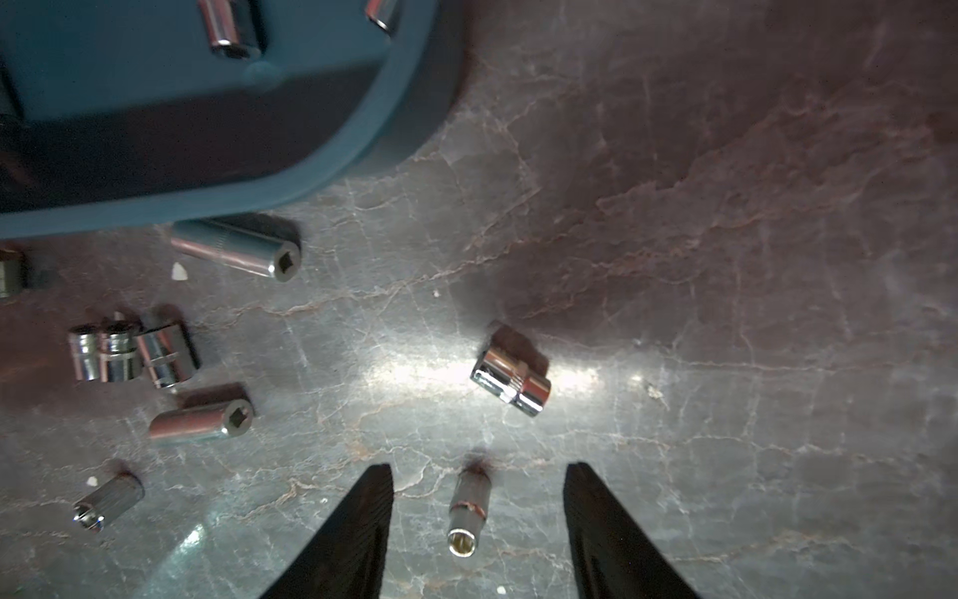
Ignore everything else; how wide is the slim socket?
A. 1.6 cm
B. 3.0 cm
A. 1.6 cm
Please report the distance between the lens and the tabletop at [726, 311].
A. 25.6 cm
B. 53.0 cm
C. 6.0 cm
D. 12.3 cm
D. 12.3 cm
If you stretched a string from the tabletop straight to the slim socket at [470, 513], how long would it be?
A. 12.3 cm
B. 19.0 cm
A. 12.3 cm
